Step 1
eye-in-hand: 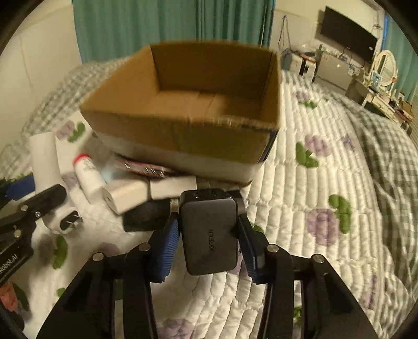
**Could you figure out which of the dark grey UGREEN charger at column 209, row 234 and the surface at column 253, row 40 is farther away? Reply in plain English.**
Between the dark grey UGREEN charger at column 209, row 234 and the surface at column 253, row 40, the object deeper in the scene is the surface at column 253, row 40.

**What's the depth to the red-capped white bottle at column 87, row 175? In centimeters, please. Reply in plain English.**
From where the picture was taken, the red-capped white bottle at column 87, row 175 is about 17.1 centimetres away.

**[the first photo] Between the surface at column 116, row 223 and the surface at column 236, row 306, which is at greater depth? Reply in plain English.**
Comparing the surface at column 116, row 223 with the surface at column 236, row 306, the object at greater depth is the surface at column 116, row 223.

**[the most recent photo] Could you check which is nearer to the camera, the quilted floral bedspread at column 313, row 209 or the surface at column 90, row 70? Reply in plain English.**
For the quilted floral bedspread at column 313, row 209 versus the surface at column 90, row 70, closer to the camera is the quilted floral bedspread at column 313, row 209.

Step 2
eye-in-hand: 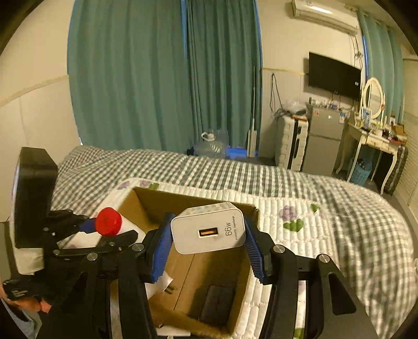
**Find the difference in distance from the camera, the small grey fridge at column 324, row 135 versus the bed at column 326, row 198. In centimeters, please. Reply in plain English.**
Compared with the bed at column 326, row 198, the small grey fridge at column 324, row 135 is farther from the lens by 96.3 centimetres.

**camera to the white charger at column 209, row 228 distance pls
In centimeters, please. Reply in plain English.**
The range from the camera to the white charger at column 209, row 228 is 10.1 centimetres.

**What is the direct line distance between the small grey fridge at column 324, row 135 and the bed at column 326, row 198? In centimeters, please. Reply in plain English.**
Measured point to point, the small grey fridge at column 324, row 135 and the bed at column 326, row 198 are 137.2 centimetres apart.

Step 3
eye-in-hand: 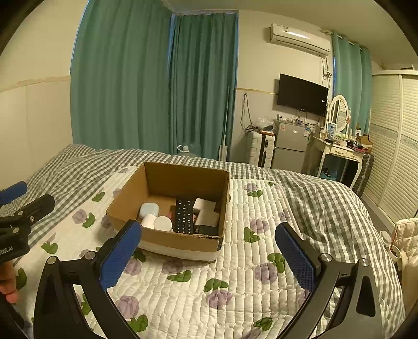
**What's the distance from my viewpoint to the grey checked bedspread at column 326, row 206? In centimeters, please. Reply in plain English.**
In camera coordinates, the grey checked bedspread at column 326, row 206 has a depth of 29.6 centimetres.

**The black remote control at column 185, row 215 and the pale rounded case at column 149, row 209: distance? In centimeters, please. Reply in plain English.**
Between the black remote control at column 185, row 215 and the pale rounded case at column 149, row 209, the distance is 9.4 centimetres.

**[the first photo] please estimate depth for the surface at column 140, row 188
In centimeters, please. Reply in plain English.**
Relative to the camera, the surface at column 140, row 188 sits at a depth of 17.1 centimetres.

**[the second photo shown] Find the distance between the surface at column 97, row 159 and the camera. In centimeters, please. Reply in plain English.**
The distance from the camera to the surface at column 97, row 159 is 54.8 centimetres.

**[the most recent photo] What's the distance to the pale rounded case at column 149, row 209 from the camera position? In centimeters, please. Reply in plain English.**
In camera coordinates, the pale rounded case at column 149, row 209 has a depth of 37.2 centimetres.

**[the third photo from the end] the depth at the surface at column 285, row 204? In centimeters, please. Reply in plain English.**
In camera coordinates, the surface at column 285, row 204 has a depth of 17.5 centimetres.

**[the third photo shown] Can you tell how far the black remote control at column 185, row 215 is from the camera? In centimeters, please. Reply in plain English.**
Looking through the camera, the black remote control at column 185, row 215 is about 35.6 centimetres away.

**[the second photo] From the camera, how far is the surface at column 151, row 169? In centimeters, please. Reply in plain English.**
The camera sees the surface at column 151, row 169 at a depth of 48.4 centimetres.

